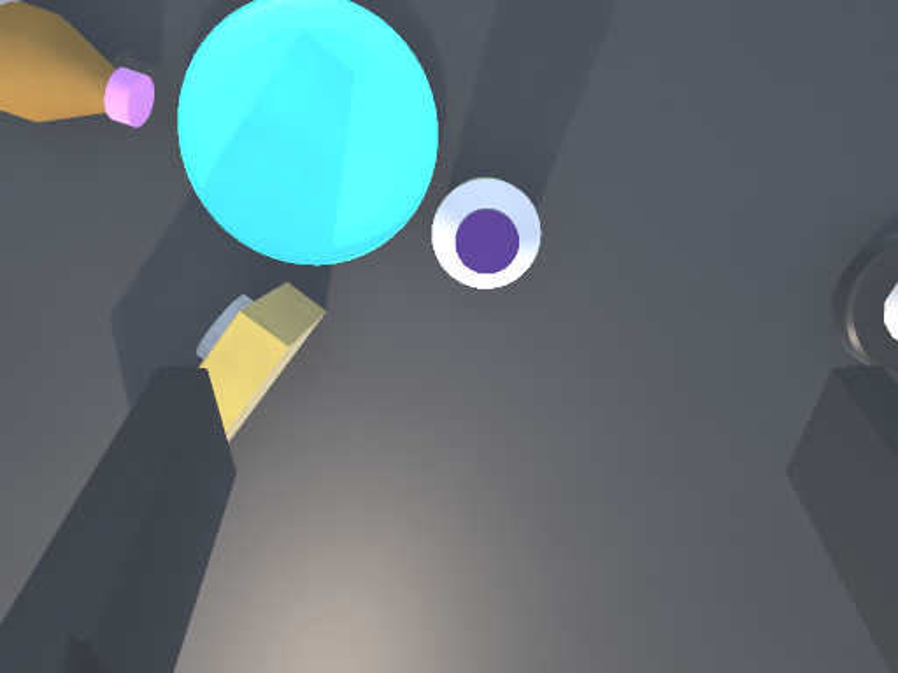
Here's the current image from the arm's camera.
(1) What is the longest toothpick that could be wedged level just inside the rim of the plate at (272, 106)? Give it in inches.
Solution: 6.2
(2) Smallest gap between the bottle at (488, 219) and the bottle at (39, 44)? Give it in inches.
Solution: 7.2
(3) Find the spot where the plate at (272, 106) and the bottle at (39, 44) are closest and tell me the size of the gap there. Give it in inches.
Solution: 0.5
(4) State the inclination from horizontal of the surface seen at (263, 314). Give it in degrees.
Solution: 90
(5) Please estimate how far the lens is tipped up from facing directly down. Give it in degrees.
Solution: 14
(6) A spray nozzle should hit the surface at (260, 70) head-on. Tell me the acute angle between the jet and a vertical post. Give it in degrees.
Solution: 0
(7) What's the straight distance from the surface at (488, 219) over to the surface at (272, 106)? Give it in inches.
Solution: 7.3
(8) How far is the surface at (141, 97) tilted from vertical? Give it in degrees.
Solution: 0
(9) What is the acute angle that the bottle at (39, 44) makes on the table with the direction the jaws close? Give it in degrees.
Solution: 19
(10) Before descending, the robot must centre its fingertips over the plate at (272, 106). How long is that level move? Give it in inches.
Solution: 4.8
